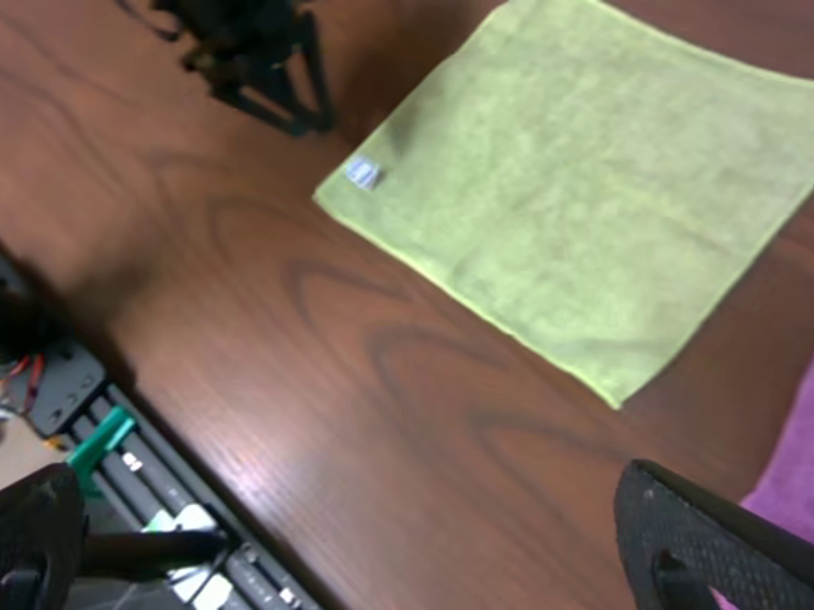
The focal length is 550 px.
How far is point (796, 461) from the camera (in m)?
0.336
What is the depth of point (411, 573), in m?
0.370
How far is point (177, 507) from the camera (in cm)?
40.2
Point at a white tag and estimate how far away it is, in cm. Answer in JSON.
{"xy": [363, 170], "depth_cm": 49.2}
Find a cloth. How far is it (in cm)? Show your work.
Pixel: (601, 160)
Opposite edges: (460, 49), (735, 278)
Size in pixels = sqrt((735 - 460)^2 + (278 - 49)^2) = 358 px
Physical size: about 30.4 cm
Depth = focal length * physical size / size in pixels = 550 * 30.4 / 358 = 46.7 cm
